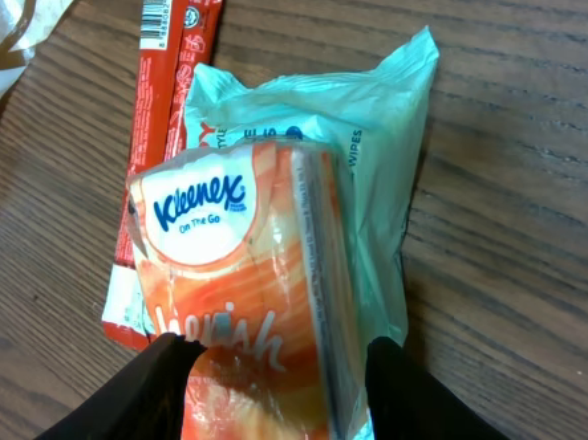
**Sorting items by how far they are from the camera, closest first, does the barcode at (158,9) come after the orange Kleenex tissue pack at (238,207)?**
yes

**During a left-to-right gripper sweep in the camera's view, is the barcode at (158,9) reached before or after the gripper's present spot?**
before

